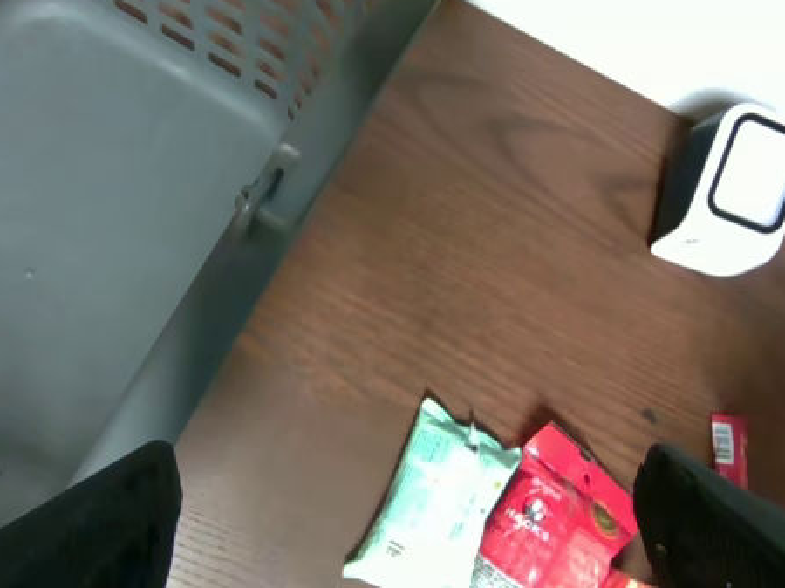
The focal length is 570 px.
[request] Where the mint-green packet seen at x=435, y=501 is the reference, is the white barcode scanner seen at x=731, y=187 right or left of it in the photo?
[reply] right
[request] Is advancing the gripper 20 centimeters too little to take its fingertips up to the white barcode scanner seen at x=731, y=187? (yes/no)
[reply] yes
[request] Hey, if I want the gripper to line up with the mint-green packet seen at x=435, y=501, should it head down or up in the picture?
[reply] down
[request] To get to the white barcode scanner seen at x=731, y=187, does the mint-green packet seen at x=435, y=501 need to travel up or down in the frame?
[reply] up
